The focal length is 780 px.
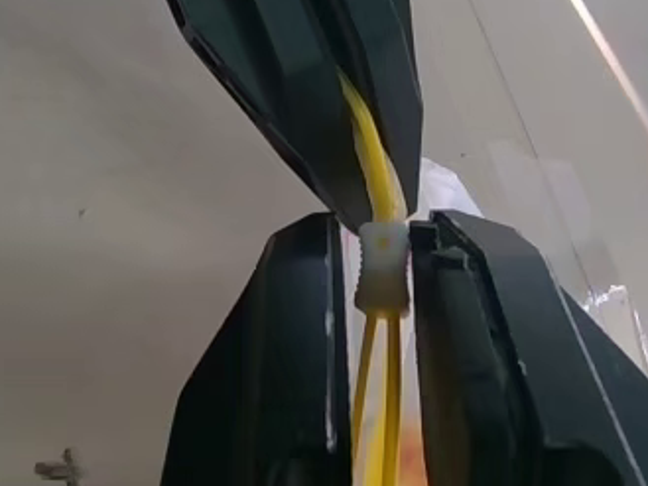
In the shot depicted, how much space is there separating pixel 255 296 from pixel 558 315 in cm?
2.9

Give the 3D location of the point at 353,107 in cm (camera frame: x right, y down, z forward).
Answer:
(0.4, -2.0, 11.2)

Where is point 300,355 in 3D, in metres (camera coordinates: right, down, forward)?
(-0.002, 0.010, 0.070)

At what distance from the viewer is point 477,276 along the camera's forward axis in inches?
3.16

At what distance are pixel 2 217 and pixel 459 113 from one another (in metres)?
0.190

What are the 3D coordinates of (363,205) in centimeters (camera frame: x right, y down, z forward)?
(0.6, -0.6, 11.8)

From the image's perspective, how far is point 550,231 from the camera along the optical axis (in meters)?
0.301

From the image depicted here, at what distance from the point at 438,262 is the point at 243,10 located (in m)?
0.047

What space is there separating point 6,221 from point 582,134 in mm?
286

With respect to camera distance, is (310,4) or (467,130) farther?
(467,130)

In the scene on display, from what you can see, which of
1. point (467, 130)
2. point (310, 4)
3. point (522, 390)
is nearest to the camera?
point (522, 390)

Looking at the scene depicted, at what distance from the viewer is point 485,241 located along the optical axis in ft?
0.278

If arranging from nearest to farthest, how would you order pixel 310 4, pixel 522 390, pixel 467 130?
pixel 522 390, pixel 310 4, pixel 467 130

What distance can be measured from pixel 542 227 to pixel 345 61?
0.205 metres

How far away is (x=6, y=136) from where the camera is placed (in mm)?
159

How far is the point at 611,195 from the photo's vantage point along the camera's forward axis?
356 millimetres

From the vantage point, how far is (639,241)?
353mm

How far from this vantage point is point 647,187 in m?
0.389

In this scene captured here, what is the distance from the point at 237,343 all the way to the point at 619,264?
286mm

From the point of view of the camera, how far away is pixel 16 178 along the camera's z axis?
15.7cm

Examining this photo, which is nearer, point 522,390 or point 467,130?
point 522,390

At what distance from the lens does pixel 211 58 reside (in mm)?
109
